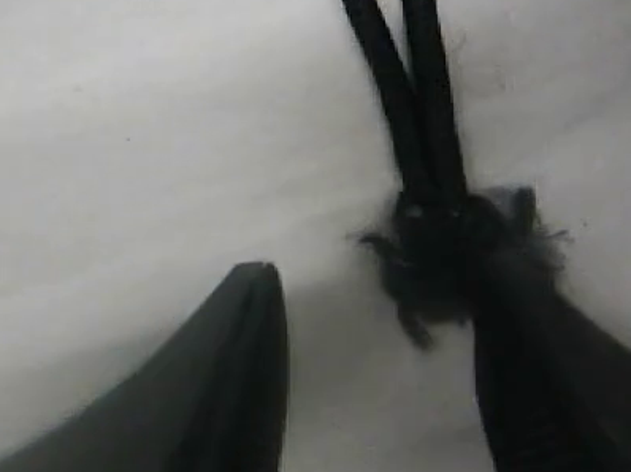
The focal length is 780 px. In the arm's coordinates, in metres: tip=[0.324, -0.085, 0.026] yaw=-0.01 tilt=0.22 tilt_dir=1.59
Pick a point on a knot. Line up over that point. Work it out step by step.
Knot: pixel (439, 251)
Going straight down, the gripper lands at: (382, 259)
Error right in the image ≈ 0.012 m
Error up in the image ≈ 0.002 m
Image right, in the arm's axes = (cos(yaw), sin(yaw)) = (cos(-0.01), sin(-0.01)) = (1.000, -0.010)
Image up, in the arm's axes = (-sin(yaw), cos(yaw)) = (0.010, 1.000)
Move = error right × image right + error up × image up = 0.012 × (1.000, -0.010) + 0.002 × (0.010, 1.000) = (0.012, 0.002) m
New position = tip + move = (0.324, -0.085) + (0.012, 0.002) = (0.336, -0.083) m
Length of the move = √(0.012² + 0.002²) = 0.012 m
Lined up before the move (within 0.02 m)? 0.012 < 0.02, so yes
